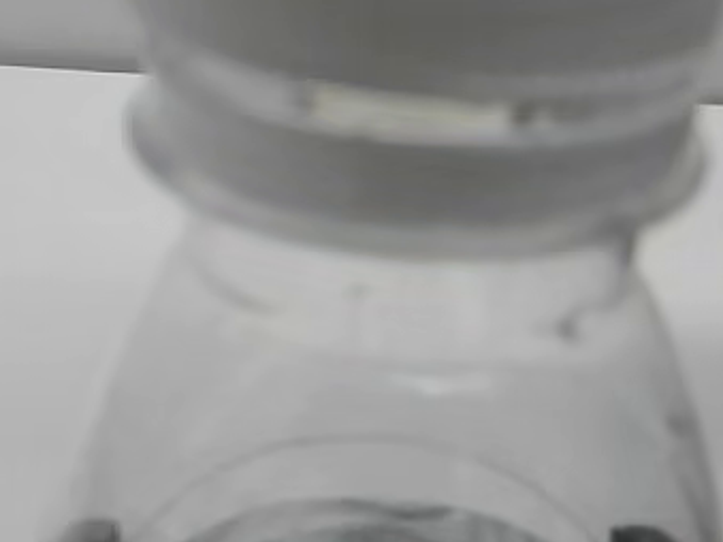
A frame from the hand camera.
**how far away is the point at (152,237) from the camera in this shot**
39.2 cm.

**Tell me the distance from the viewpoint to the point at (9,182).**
42.9 cm.

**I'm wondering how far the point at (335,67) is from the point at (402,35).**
3.2 cm.

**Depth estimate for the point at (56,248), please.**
37.9 cm.

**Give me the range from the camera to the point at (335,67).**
47.1 cm.

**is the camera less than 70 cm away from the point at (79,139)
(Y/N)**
Y.

